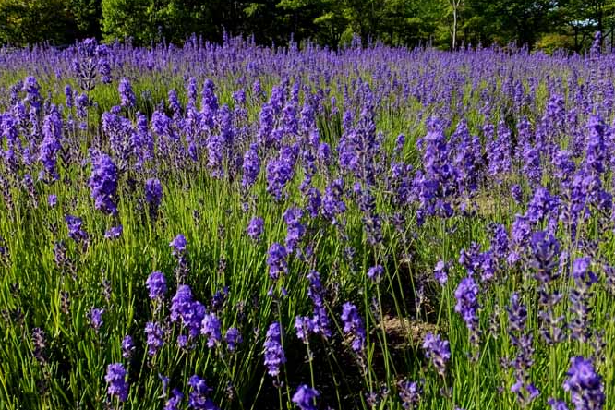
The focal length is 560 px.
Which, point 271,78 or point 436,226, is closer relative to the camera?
point 436,226

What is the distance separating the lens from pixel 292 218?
241 cm

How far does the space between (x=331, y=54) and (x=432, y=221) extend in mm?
7221

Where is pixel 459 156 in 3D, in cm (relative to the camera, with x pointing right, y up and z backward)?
(81, 26, -294)

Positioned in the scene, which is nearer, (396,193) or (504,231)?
(504,231)

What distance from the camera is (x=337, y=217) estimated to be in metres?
3.01

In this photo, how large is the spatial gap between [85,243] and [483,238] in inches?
80.8

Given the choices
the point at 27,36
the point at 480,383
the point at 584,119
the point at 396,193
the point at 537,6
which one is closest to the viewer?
the point at 480,383

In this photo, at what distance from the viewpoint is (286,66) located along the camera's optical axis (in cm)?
812

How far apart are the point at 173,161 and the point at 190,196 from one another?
0.42m

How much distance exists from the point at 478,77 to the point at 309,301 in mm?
6062

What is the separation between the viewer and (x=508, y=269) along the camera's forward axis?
2.14 metres

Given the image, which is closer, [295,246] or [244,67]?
[295,246]

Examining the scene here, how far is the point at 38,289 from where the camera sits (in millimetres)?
2383

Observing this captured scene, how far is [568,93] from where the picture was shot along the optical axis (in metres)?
7.07

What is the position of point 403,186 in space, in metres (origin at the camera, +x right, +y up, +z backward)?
(0.56, 0.11, -3.22)

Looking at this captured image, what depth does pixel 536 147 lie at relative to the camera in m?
3.33

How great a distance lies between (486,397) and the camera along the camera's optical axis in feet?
6.47

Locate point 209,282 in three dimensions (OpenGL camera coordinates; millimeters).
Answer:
(-447, -352, -2536)

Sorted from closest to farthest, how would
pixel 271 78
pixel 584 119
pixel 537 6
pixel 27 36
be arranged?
pixel 584 119
pixel 271 78
pixel 27 36
pixel 537 6

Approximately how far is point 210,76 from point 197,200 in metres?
4.70

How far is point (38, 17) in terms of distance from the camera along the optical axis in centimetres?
1883

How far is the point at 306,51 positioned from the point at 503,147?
6.72 meters
